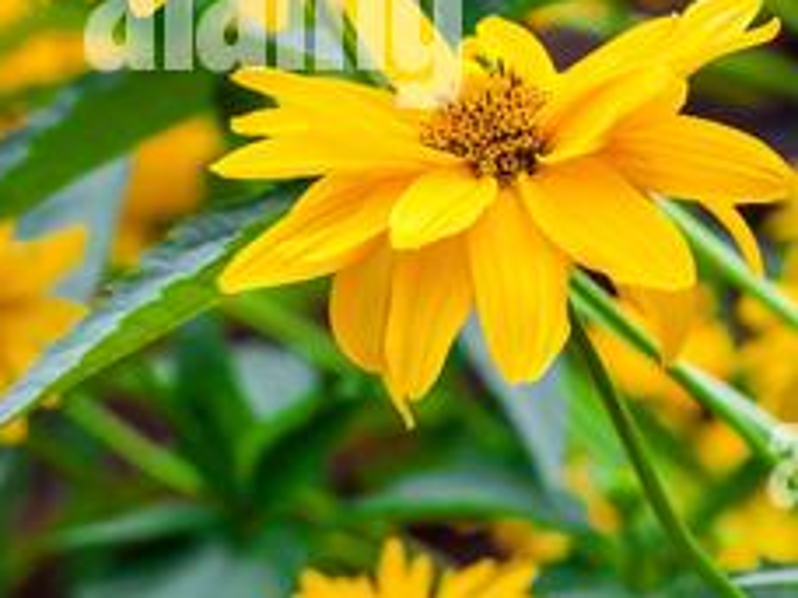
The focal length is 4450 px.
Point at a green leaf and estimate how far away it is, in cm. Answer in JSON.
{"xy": [124, 319], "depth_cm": 54.7}
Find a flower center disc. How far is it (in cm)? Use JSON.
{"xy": [491, 127], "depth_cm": 55.0}
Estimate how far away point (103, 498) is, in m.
0.794
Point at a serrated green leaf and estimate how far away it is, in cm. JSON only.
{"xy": [36, 173], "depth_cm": 64.9}
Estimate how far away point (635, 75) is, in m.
0.532
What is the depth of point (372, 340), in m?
0.541
